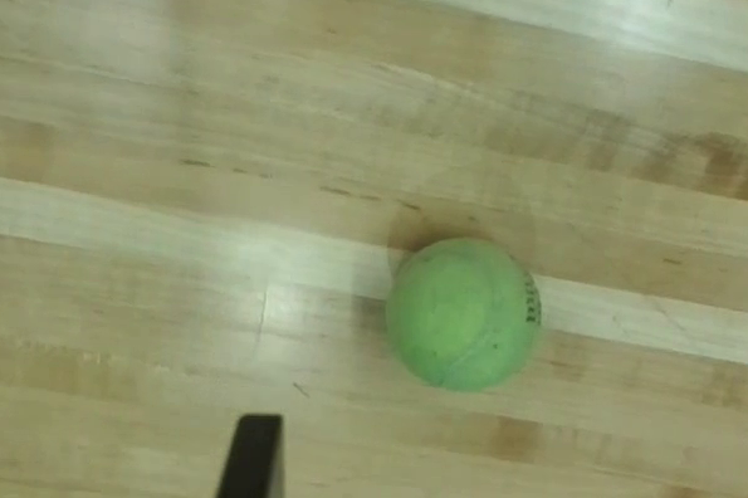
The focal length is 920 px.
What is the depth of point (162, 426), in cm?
44.9
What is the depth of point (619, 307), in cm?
42.8
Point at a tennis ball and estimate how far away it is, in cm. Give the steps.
Position in the image: (463, 302)
Endpoints: (386, 315), (539, 315)
Apparent size = 539 - 386 = 153 px
Physical size ~ 6.2 cm
Depth = focal length * physical size / apparent size = 920 * 6.2 / 153 = 37.3 cm
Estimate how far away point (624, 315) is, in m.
0.431
